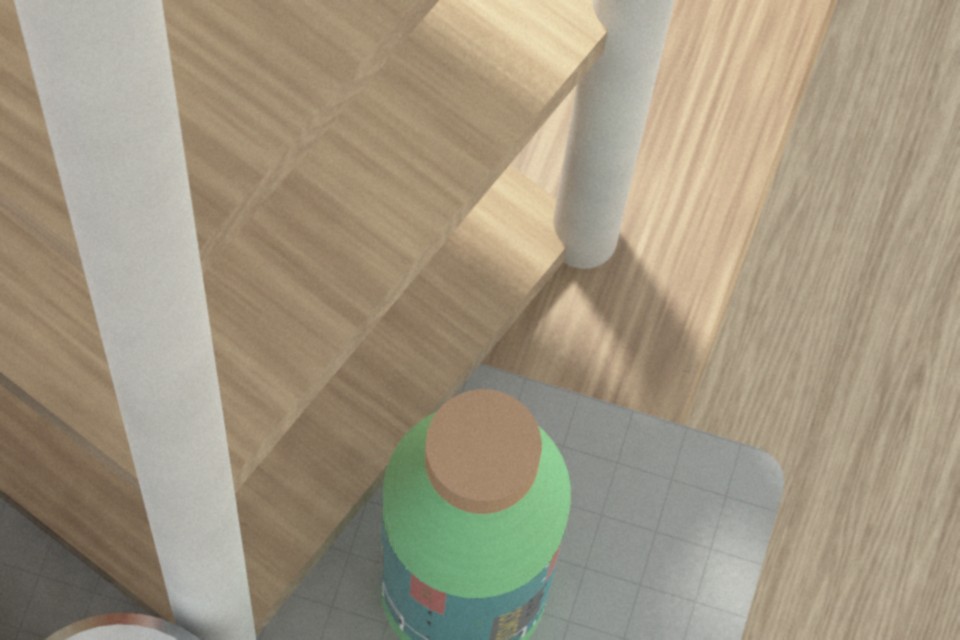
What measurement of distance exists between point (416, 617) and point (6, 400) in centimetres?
14.9

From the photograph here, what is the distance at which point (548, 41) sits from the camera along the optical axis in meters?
0.79

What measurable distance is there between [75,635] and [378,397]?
0.545 feet

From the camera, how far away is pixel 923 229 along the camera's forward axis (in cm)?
192.5

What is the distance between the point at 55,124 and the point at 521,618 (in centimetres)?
42.3

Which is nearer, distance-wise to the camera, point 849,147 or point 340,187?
point 340,187

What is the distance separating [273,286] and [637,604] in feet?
0.70

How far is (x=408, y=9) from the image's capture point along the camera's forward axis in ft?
2.00

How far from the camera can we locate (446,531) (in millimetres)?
800

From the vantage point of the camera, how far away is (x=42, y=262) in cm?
76.3

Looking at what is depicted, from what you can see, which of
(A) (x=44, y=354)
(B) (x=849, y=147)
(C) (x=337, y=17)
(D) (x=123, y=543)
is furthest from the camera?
(B) (x=849, y=147)

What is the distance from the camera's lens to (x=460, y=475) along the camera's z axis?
2.544ft

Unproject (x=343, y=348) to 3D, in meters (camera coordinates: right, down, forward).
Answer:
(-0.034, 0.007, 0.761)

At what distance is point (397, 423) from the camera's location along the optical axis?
927 mm

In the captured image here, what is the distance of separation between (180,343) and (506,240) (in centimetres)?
37.5

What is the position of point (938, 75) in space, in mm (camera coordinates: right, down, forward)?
(297, -159, 1960)

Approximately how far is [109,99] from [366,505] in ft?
1.58

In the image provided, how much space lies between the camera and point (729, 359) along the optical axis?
6.210 feet

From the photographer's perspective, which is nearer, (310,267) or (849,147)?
(310,267)

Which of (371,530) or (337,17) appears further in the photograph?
(371,530)

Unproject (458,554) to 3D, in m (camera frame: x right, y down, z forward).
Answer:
(-0.006, 0.063, 0.806)

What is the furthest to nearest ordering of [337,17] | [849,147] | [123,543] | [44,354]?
[849,147] > [123,543] > [44,354] > [337,17]

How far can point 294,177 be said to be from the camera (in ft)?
2.54
